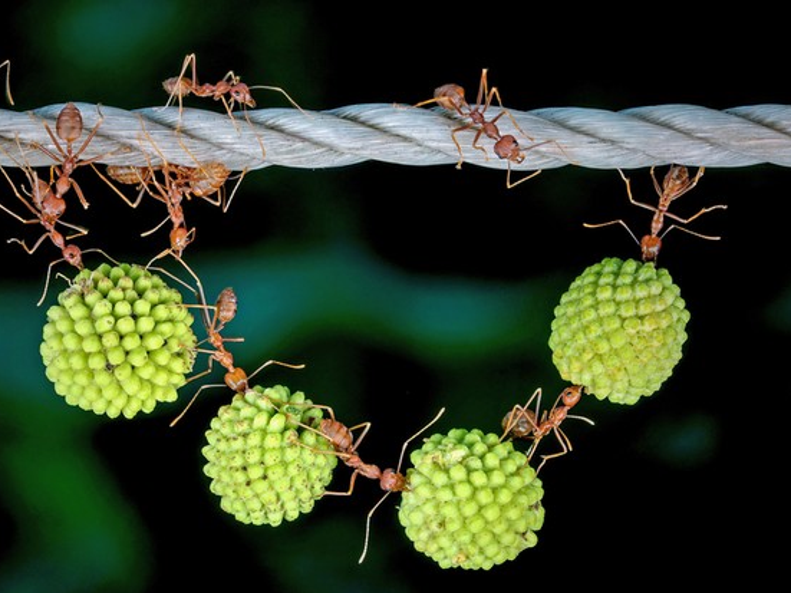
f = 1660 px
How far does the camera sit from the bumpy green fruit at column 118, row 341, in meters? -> 0.12 meters
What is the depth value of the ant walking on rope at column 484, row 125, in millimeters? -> 118 millimeters
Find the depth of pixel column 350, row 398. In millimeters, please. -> 146 millimeters
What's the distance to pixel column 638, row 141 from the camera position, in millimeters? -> 119 millimeters
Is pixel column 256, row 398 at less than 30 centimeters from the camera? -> Yes
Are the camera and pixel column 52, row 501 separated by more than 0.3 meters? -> No
